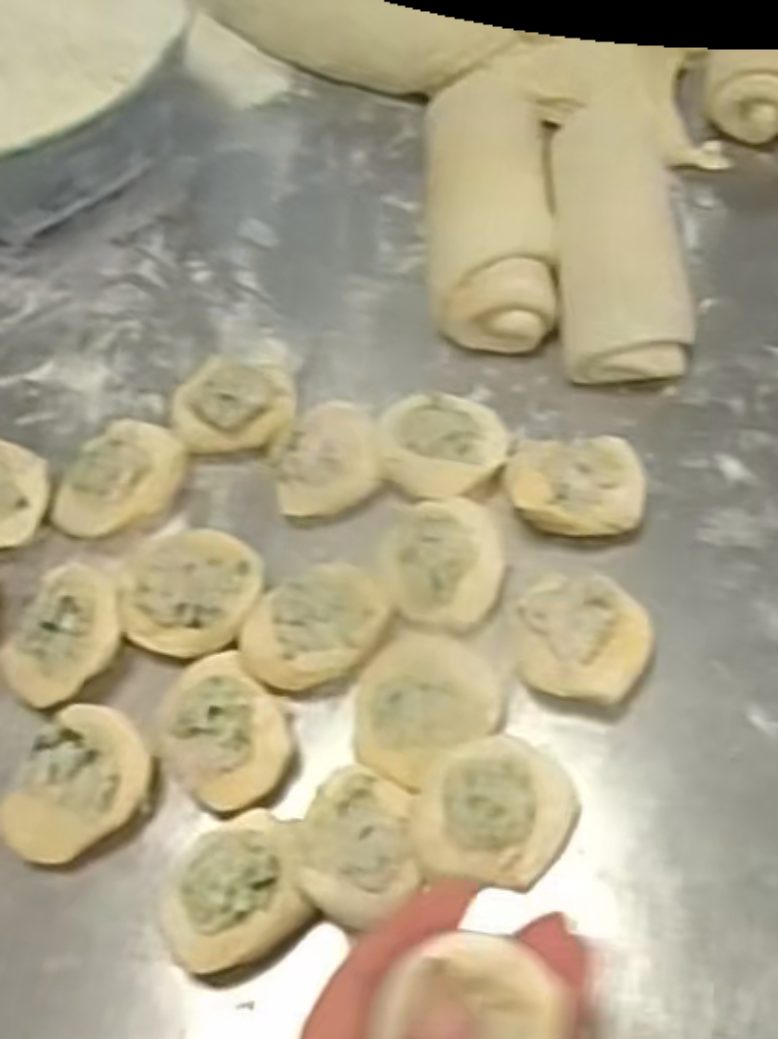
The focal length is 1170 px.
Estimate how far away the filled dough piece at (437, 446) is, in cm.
51.4
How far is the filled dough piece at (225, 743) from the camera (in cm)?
45.1
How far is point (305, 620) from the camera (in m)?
0.461
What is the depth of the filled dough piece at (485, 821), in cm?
43.0
